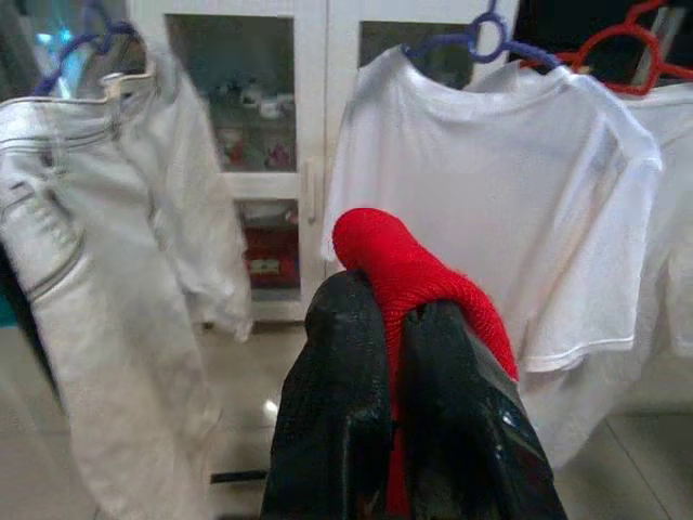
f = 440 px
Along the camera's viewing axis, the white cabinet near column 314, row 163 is 94.3 cm out.
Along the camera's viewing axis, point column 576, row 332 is 42.2 cm out.
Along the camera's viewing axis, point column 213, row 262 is 55.8 cm out.
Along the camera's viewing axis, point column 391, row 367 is 7.2 cm out.
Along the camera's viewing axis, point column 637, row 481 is 89.2 cm out.
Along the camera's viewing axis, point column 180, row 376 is 49.9 cm out.
